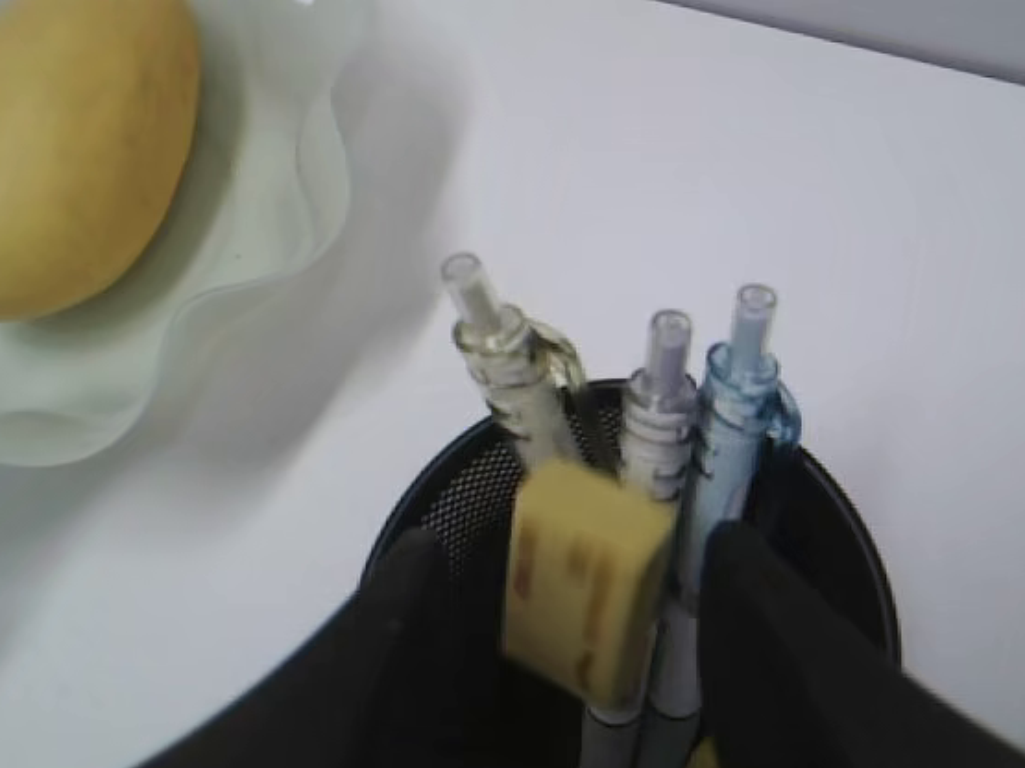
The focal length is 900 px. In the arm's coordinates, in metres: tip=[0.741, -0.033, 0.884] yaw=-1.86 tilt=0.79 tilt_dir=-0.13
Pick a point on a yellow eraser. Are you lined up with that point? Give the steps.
Yellow eraser: at (567, 516)
Where the gripper would land if lowered straight down: (634, 654)
Offset right in the picture ~ -0.001 m
Offset up in the picture ~ 0.011 m
Picture right, in the arm's axes = (cos(yaw), sin(yaw)) = (cos(-1.86), sin(-1.86)) = (-0.285, -0.958)
Picture up, in the arm's axes = (-sin(yaw), cos(yaw)) = (0.958, -0.285)
Move = offset right * picture right + offset up * picture up = -0.001 * (-0.285, -0.958) + 0.011 * (0.958, -0.285) = (0.011, -0.002) m
New position = tip + move = (0.741, -0.033) + (0.011, -0.002) = (0.752, -0.035) m
Distance to move = sqrt(0.011**2 + (-0.002)**2) = 0.011 m
Lined up (within 0.02 m)? 0.011 < 0.02, so yes
